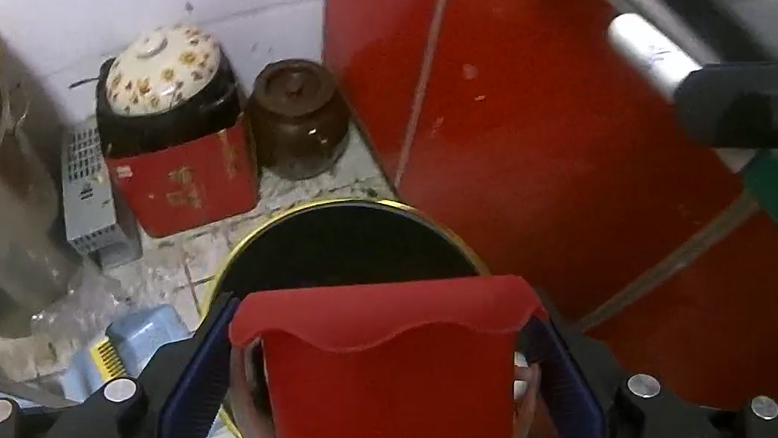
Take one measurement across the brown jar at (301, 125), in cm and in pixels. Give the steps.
Real size ≈ 25.5 cm
Opposite edges: (284, 59), (315, 176)
Size in pixels = √((315 − 284)² + (176 − 59)²) = 121 px
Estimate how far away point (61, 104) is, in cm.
79.4
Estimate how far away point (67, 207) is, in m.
0.73
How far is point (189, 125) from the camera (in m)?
0.70
